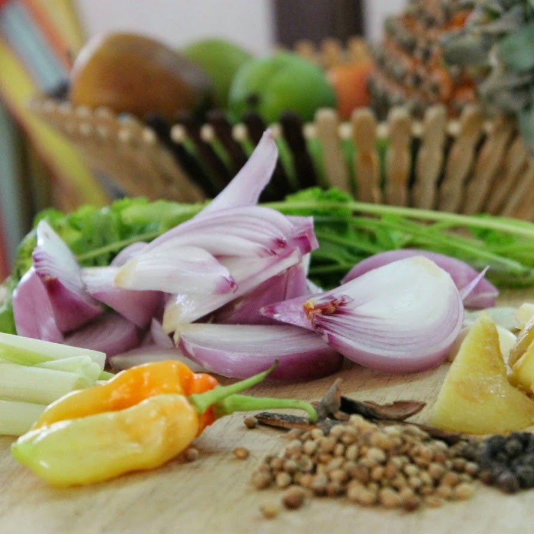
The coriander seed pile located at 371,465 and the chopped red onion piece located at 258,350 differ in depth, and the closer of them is the coriander seed pile.
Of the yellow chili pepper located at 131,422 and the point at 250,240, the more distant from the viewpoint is the point at 250,240.
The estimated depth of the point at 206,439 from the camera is 32.0 centimeters.
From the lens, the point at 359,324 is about 33.9 centimeters away.
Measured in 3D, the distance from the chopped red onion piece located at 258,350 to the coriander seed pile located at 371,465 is 6.5 centimeters.
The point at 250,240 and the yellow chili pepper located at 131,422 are 7.7 centimeters apart.
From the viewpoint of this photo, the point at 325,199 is 41.3 centimeters away.
